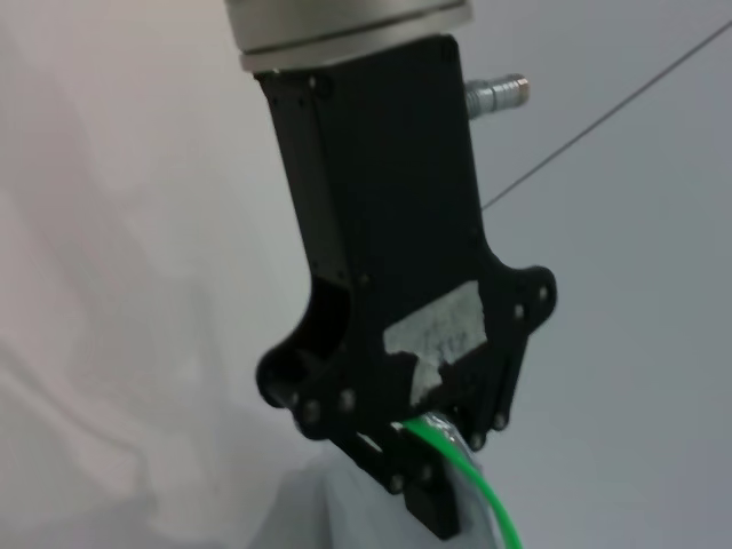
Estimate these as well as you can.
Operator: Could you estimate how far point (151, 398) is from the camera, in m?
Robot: around 0.262 m
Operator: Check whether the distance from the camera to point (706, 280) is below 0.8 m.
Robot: yep
